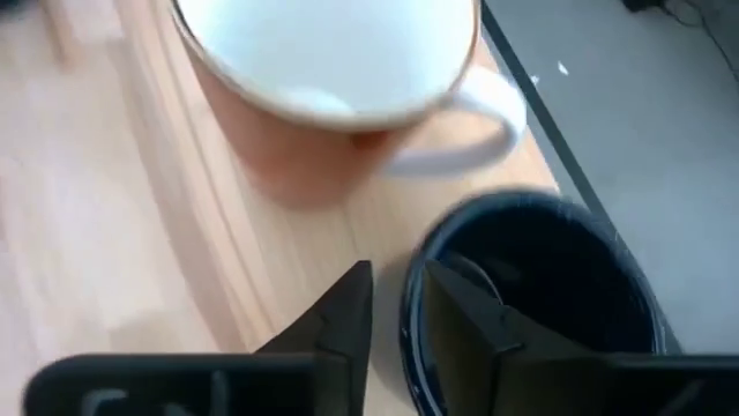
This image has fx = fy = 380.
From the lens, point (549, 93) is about 1.6 m away.
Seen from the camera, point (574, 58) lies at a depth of 1.6 m.
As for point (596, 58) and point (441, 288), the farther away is point (596, 58).
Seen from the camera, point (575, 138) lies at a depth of 1.5 m.
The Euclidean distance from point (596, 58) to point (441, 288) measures 2.0 m.
